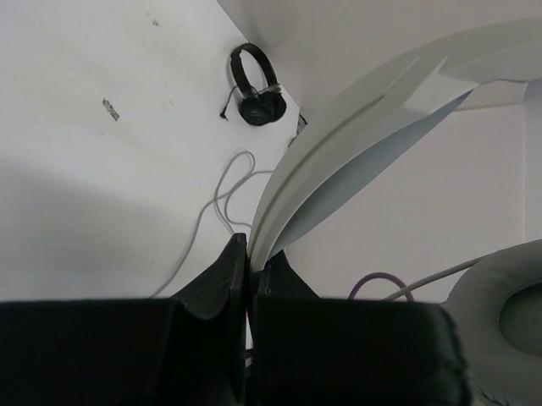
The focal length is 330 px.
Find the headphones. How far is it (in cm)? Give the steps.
Position in the image: (262, 107)
Edges: (241, 44), (267, 122)
Apparent span = √((267 - 241)² + (122 - 44)²) = 82 px
Real span ≈ 16.8 cm
Depth = focal length · real span / apparent span = 330 · 16.8 / 82 = 67.6 cm
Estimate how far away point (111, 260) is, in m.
0.455
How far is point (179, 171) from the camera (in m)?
0.563
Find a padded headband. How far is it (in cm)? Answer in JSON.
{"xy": [240, 78], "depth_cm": 65.6}
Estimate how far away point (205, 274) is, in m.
0.099
